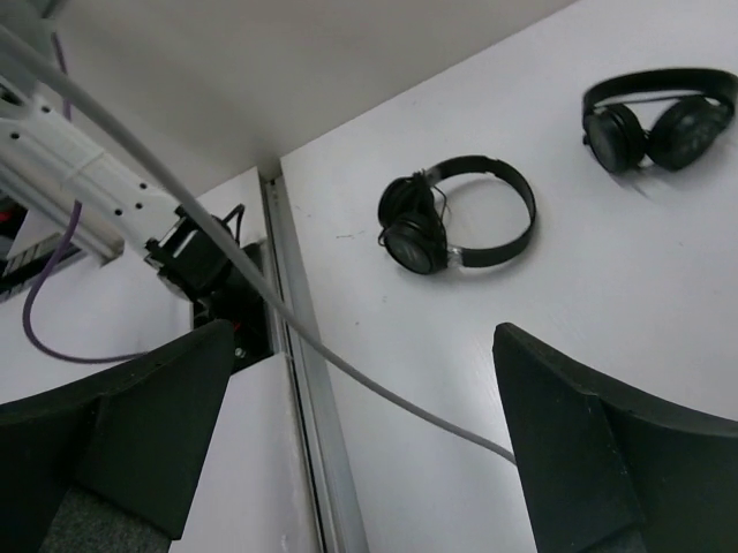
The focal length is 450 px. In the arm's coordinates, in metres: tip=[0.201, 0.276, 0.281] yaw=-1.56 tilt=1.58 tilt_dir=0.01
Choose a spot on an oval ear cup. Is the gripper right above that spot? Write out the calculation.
Oval ear cup: at (687, 129)
Spot straight below the gripper: (500, 516)
Error right in the image ≈ 0.233 m
Error up in the image ≈ 0.295 m
Image right, in the arm's axes = (cos(yaw), sin(yaw)) = (cos(-1.56), sin(-1.56)) = (0.011, -1.000)
Image up, in the arm's axes = (-sin(yaw), cos(yaw)) = (1.000, 0.011)
Move = error right * image right + error up * image up = 0.233 * (0.011, -1.000) + 0.295 * (1.000, 0.011) = (0.298, -0.230) m
Target = tip + move = (0.201, 0.276) + (0.298, -0.230) = (0.499, 0.046) m
Length of the move = sqrt(0.298^2 + (-0.230)^2) = 0.376 m
Lined up (within 0.02 m)? 0.376 >= 0.02, so no
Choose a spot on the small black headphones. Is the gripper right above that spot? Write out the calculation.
Small black headphones: at (413, 230)
Spot straight below the gripper: (500, 516)
Error right in the image ≈ -0.036 m
Error up in the image ≈ 0.251 m
Image right, in the arm's axes = (cos(yaw), sin(yaw)) = (cos(-1.56), sin(-1.56)) = (0.011, -1.000)
Image up, in the arm's axes = (-sin(yaw), cos(yaw)) = (1.000, 0.011)
Move = error right * image right + error up * image up = -0.036 * (0.011, -1.000) + 0.251 * (1.000, 0.011) = (0.251, 0.039) m
Target = tip + move = (0.201, 0.276) + (0.251, 0.039) = (0.452, 0.315) m
Length of the move = sqrt(0.251^2 + 0.039^2) = 0.254 m
Lined up (within 0.02 m)? 0.254 >= 0.02, so no
